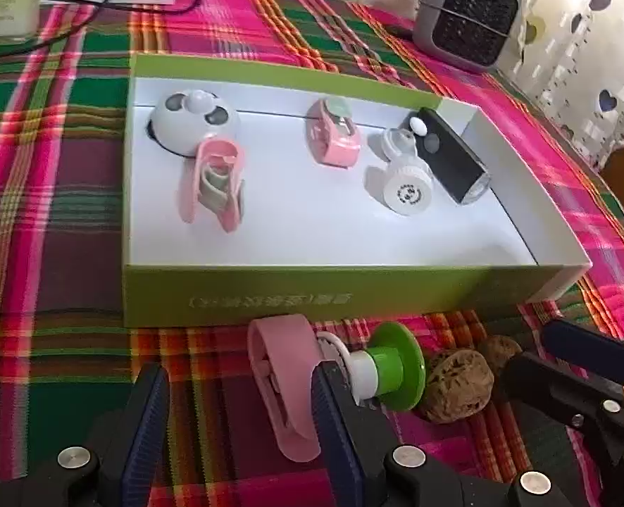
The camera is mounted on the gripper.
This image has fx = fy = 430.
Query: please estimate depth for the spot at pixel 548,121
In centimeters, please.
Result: 47.3
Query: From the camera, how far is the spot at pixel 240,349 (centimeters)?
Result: 15.2
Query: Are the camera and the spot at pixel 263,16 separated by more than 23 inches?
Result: nope
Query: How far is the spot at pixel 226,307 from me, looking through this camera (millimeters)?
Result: 143
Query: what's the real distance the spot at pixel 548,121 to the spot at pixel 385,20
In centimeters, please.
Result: 24.4
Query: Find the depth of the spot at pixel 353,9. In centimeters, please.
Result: 49.1
